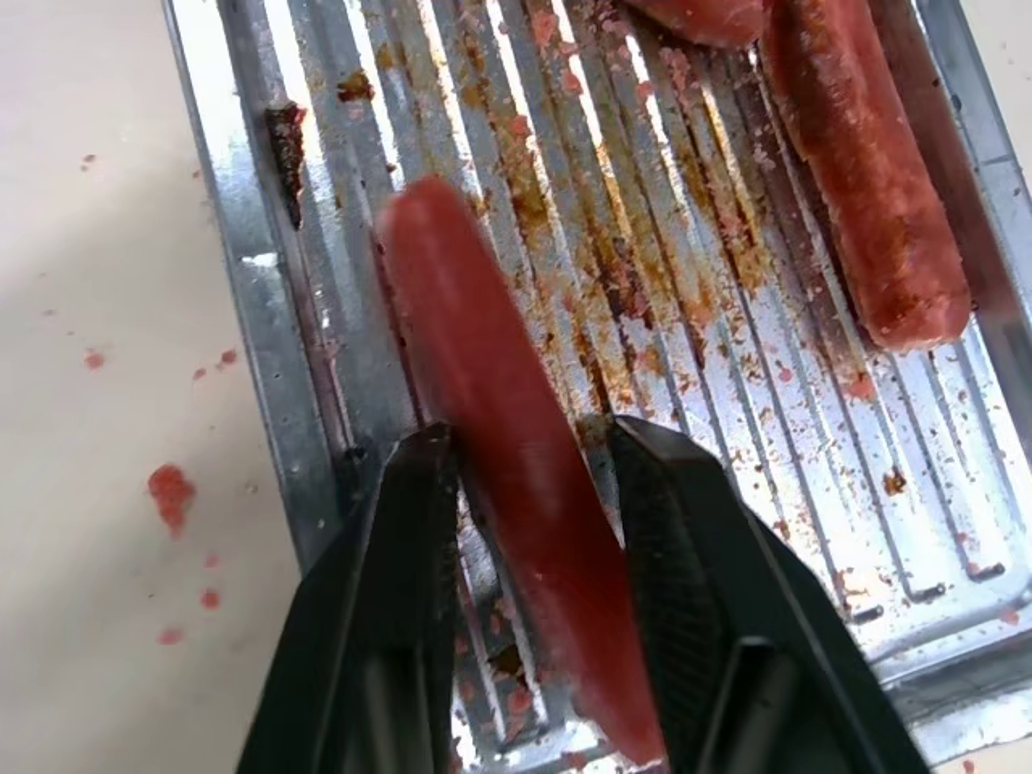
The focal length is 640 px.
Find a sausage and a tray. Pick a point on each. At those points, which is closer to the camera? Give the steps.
Sausage: at (471, 350), depth ≈ 9.4 cm
Tray: at (621, 160), depth ≈ 11.4 cm
Comparison: 9.4 < 11.4
Closer to the camera: sausage
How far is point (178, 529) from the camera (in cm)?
9.3
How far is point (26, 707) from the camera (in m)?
0.09
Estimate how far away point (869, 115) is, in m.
0.11
